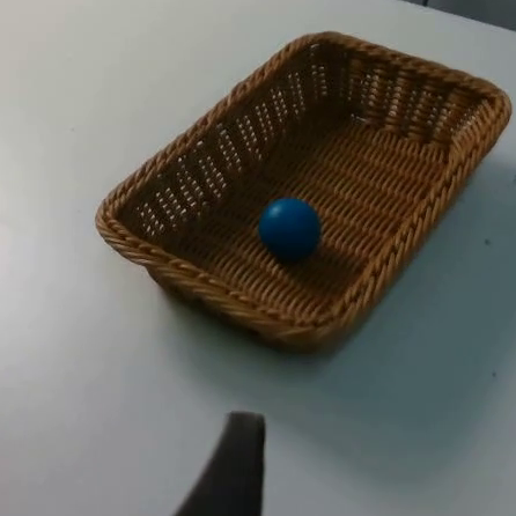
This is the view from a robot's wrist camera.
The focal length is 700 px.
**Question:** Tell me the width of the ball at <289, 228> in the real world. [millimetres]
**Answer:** Approx. 45mm

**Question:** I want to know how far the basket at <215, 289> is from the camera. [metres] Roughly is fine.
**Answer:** Approx. 0.42m

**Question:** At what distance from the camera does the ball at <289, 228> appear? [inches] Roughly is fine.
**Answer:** Approx. 19in

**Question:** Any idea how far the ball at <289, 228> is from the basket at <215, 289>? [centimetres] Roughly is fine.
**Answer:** Approx. 8cm

